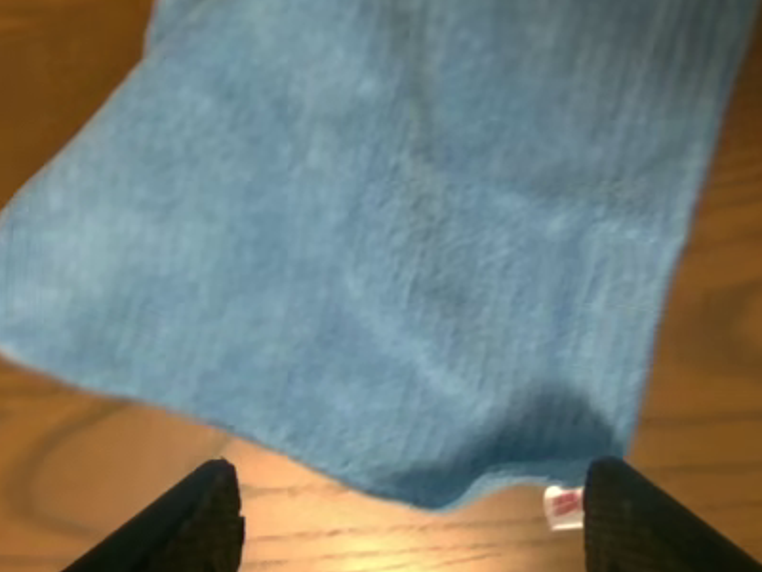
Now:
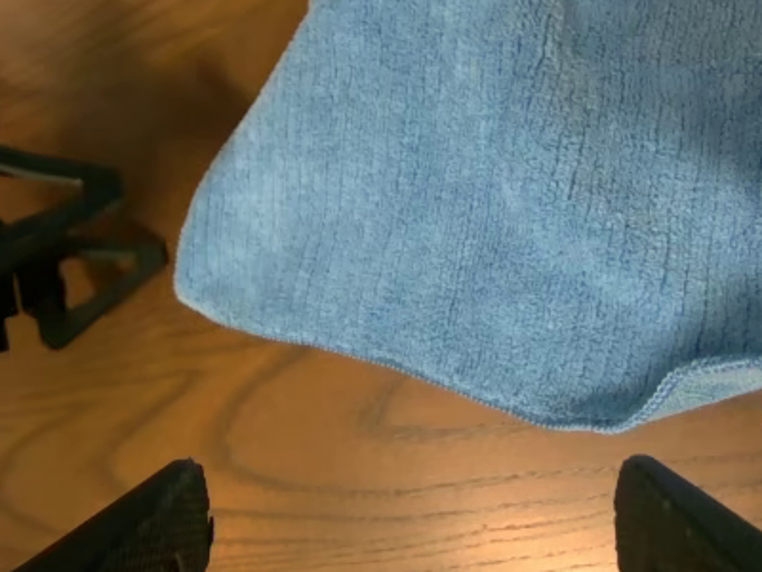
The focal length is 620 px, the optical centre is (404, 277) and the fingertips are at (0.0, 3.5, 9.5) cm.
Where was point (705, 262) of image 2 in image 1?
[515, 367]
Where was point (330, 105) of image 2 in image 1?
[169, 160]
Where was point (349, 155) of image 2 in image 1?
[188, 213]
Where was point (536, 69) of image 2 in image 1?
[389, 176]
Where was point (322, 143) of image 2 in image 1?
[158, 197]
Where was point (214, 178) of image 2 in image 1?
[20, 211]
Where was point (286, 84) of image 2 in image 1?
[117, 129]
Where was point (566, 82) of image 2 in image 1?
[415, 189]
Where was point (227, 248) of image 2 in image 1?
[36, 289]
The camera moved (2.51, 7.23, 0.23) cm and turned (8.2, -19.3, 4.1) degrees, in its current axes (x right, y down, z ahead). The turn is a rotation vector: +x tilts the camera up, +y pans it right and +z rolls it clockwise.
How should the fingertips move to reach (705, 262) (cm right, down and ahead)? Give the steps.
Same point in image 1: (515, 367)
Lens distortion: small
With the camera's turn undone = (515, 367) rotated by (-8.2, 19.3, -4.1) degrees = (774, 462)
Shift in y = 462 − 262 = 200 px
Pixels from centre = 462 − 277 = 185 px
Depth = (focal length × move down − pixels from centre × move ahead) ÷ shift = (620 × 7.23 − 185 × 0.23) ÷ 200 = (4482.6 − 42.55) ÷ 200 = 4440.05 ÷ 200 = 22.2 cm
Right of the camera = (x − centre x) × depth ÷ focal length = (705 − 404) × 22.2 ÷ 620 = 10.8 cm
Down from the camera = (y − centre y) × depth ÷ focal length = (262 − 277) × 22.2 ÷ 620 = -0.5 cm
Offset = (right, down, depth) − fingertips = (10.8, -0.5, 22.2) − (0.0, 3.5, 9.5) = (10.8, -4.0, 12.7) cm
Between the fingers? no
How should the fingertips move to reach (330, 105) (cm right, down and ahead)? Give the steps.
Same point in image 1: (169, 160)
Lens distortion: small
With the camera's turn undone = (169, 160) rotated by (-8.2, 19.3, -4.1) degrees = (386, 264)
Shift in y = 264 − 105 = 159 px
Pixels from centre = 264 − 277 = -13 px
Depth = (focal length × move down − pixels from centre × move ahead) ÷ shift = (620 × 7.23 − (-13) × 0.23) ÷ 159 = (4482.6 − (-2.99)) ÷ 159 = 4485.59 ÷ 159 = 28.2 cm
Right of the camera = (x − centre x) × depth ÷ focal length = (330 − 404) × 28.2 ÷ 620 = -3.4 cm
Down from the camera = (y − centre y) × depth ÷ focal length = (105 − 277) × 28.2 ÷ 620 = -7.8 cm
Offset = (right, down, depth) − fingertips = (-3.4, -7.8, 28.2) − (0.0, 3.5, 9.5) = (-3.4, -11.3, 18.7) cm
Between the fingers? no
